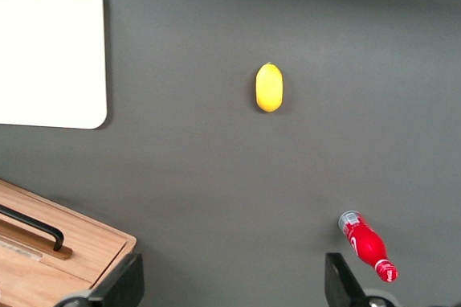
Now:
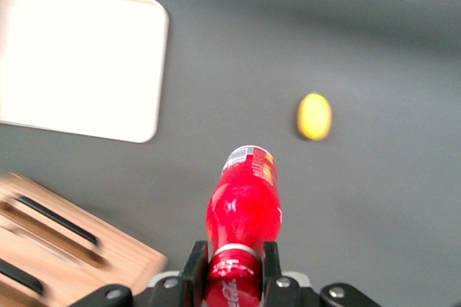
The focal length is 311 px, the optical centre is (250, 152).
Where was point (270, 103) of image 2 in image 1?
[223, 77]
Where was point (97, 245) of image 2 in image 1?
[60, 237]
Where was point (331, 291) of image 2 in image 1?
on the gripper
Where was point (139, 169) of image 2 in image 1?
[99, 157]
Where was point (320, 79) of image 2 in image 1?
[273, 48]
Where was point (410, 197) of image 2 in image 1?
[375, 160]
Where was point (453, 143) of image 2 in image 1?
[416, 102]
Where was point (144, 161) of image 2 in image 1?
[102, 148]
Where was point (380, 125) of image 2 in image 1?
[340, 90]
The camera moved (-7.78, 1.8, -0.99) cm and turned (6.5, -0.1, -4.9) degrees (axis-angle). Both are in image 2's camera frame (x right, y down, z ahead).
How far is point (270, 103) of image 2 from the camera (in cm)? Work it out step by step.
Match in image 1: (223, 77)
Lens distortion: small
With the camera's turn undone = (223, 77) rotated by (-6.5, 0.1, 4.9) degrees = (229, 112)
Disparity in x = 229 − 270 = -41 px
Pixels from centre = 229 − 250 = -21 px
Depth = (focal length × move right − pixels from centre × move ahead) ÷ disparity = (311 × (-7.78) − (-21) × (-0.99)) ÷ (-41) = (-2419.58 − 20.79) ÷ (-41) = -2440.37 ÷ (-41) = 59.5 cm
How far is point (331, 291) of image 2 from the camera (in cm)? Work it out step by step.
Match in image 1: it moves with the camera, so can't triangulate
Depth by eye ≈ 10.2 cm
